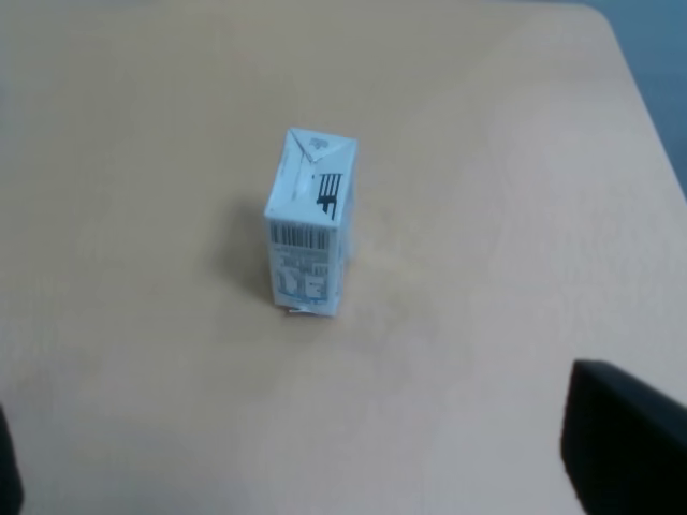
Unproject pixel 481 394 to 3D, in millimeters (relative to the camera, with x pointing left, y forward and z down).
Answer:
(-79, 393, 73)

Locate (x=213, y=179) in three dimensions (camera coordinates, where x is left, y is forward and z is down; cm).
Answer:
(9.6, 46.8, -6.5)

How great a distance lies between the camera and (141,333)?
396 millimetres

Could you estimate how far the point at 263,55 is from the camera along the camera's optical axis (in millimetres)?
547

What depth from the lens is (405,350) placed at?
40.5 centimetres

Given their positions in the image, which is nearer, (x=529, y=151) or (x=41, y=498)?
(x=41, y=498)

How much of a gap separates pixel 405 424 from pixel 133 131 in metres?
0.290

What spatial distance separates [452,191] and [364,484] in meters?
0.224

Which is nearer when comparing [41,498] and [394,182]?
[41,498]

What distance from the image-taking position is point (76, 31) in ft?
1.781

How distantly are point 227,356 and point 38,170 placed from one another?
198 millimetres

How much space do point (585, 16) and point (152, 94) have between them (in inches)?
15.59

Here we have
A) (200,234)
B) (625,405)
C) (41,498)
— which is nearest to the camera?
(625,405)

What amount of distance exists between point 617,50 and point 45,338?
0.519m

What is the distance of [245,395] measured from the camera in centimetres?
38.0

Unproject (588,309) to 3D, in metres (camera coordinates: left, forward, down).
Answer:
(-0.157, 0.433, 0.025)

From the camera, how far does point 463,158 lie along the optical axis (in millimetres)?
500

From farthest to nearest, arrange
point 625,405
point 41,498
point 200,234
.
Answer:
1. point 200,234
2. point 41,498
3. point 625,405

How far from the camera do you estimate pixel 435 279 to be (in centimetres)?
43.6

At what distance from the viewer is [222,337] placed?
399mm

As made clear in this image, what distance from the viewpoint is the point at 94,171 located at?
0.462 m

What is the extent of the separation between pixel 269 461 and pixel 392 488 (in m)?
0.068

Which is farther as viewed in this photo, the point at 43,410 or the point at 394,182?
the point at 394,182
